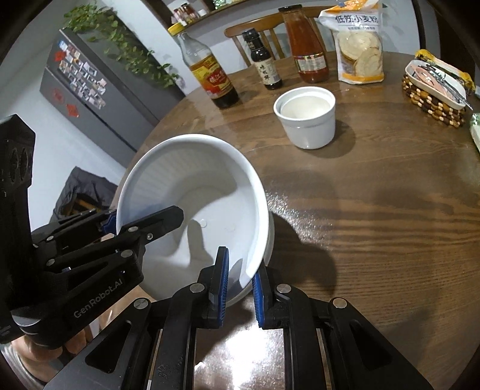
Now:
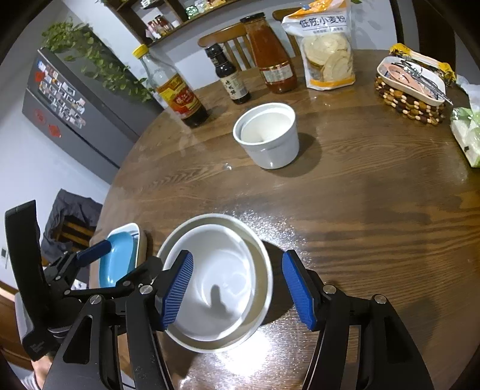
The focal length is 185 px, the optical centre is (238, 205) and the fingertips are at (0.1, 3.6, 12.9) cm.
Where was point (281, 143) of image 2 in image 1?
[320, 123]
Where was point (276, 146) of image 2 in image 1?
[315, 125]
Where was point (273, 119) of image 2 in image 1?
[311, 102]
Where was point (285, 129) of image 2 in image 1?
[324, 111]
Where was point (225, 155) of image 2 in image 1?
[259, 134]
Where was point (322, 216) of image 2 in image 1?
[357, 197]
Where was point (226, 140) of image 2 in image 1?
[258, 121]
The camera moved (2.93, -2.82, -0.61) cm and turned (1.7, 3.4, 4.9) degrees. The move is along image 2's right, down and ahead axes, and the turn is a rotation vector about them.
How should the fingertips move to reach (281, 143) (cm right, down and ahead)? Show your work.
Match in image 1: (320, 123)
Lens distortion: too large to triangulate
Depth by eye: about 20.6 cm
Right of the camera: about 5.1 cm
Down from the camera: about -7.3 cm
From the fingertips = (right, down, depth) - fingertips = (5.1, -7.3, 20.6) - (0.1, 3.6, 12.9) = (5.0, -10.9, 7.7) cm
Is that point where the fingertips would close? no
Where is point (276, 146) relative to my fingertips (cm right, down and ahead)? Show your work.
Match in image 1: (315, 125)
Lens distortion: too large to triangulate
Depth by eye: about 20.7 cm
Right of the camera: about 4.4 cm
Down from the camera: about -6.9 cm
From the fingertips = (right, down, depth) - fingertips = (4.4, -6.9, 20.7) - (0.1, 3.6, 12.9) = (4.3, -10.5, 7.8) cm
Is that point where the fingertips would close? no
